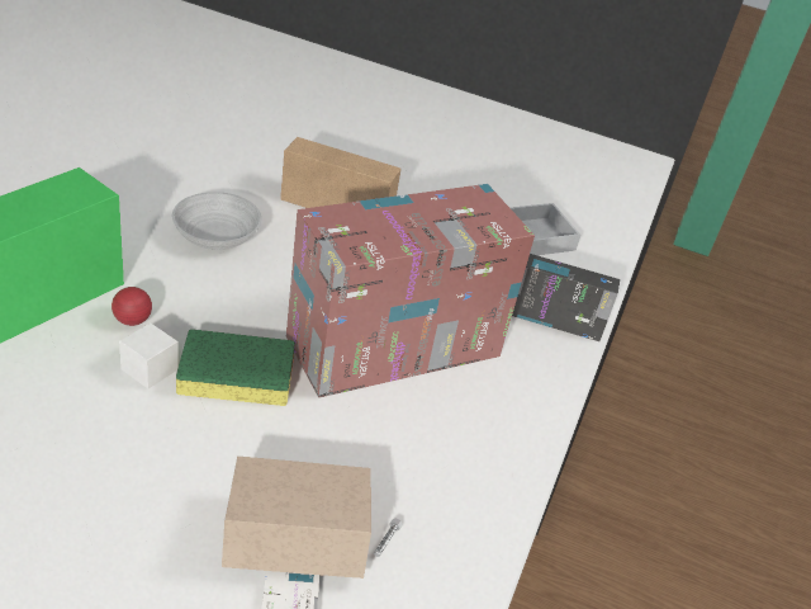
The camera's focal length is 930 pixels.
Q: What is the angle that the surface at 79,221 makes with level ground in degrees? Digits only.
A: 90
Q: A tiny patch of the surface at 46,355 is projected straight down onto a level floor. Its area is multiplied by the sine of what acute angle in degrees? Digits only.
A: 90
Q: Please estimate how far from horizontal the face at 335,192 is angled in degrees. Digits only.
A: 90
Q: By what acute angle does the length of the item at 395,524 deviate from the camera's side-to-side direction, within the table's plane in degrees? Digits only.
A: 64
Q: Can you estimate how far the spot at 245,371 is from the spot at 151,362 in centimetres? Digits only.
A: 9
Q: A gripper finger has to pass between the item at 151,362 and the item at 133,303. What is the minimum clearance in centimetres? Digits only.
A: 3
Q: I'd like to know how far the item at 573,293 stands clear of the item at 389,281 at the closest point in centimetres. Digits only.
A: 2
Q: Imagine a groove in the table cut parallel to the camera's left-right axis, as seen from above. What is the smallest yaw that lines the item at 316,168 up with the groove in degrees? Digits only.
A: 18
